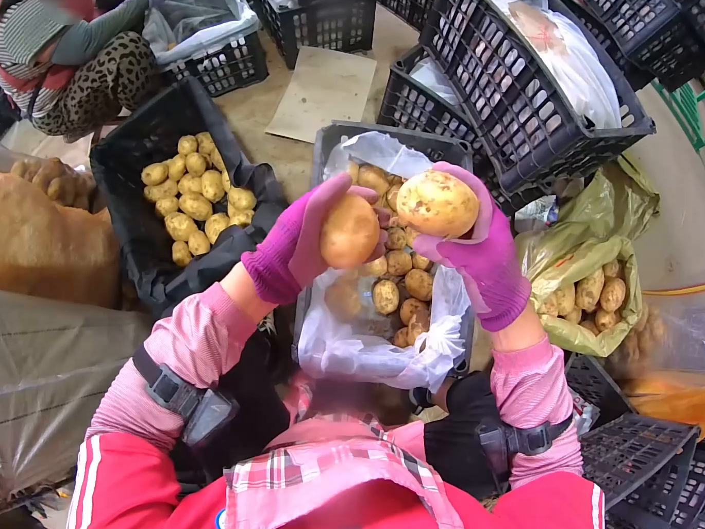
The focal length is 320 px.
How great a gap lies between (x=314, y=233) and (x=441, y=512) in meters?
0.280

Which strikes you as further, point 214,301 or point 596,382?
point 596,382

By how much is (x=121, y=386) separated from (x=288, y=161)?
0.791 m

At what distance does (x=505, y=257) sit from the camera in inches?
10.18

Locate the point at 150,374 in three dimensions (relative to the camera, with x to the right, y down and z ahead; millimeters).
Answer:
(-193, 103, 246)

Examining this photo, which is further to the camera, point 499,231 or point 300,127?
point 300,127

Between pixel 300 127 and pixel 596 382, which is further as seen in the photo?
pixel 300 127

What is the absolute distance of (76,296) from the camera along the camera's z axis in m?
0.507

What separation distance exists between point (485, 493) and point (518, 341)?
28.6 cm

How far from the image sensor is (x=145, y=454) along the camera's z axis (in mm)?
200

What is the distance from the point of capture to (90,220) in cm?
58.1

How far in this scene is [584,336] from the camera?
1.642 feet

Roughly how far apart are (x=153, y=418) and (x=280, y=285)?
185 mm

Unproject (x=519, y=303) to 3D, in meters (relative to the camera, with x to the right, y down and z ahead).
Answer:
(0.152, 0.032, 0.257)

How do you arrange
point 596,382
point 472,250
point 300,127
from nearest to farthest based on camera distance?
1. point 472,250
2. point 596,382
3. point 300,127

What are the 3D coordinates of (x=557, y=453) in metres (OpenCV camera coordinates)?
(0.229, 0.199, 0.245)

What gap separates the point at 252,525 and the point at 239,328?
0.185 m

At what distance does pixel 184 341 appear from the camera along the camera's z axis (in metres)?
0.262

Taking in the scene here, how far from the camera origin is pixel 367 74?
940 mm

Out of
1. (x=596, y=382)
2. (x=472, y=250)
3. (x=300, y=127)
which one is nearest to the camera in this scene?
(x=472, y=250)

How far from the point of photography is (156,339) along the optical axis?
26.5 cm

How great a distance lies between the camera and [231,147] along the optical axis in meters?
0.595

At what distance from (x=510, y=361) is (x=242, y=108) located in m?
1.031
